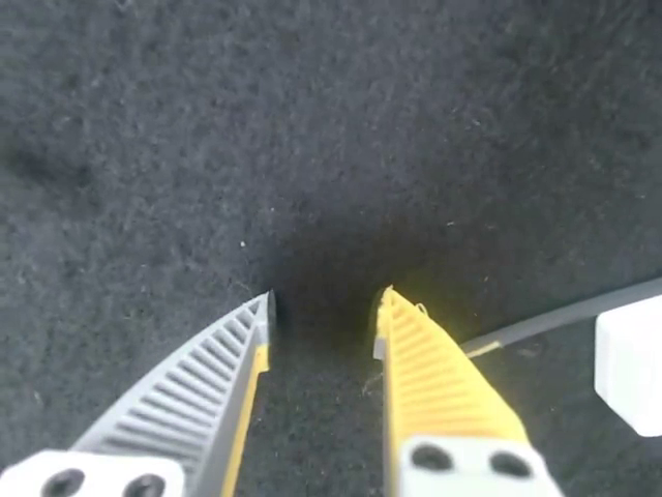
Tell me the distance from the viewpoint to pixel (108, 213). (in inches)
3.9 in.
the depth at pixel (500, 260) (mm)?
109 mm.
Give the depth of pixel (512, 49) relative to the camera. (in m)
0.091 m.
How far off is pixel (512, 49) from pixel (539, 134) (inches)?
0.7 in.
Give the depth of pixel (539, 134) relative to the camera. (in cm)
9.8 cm.
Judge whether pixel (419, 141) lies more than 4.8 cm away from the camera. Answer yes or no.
Yes.
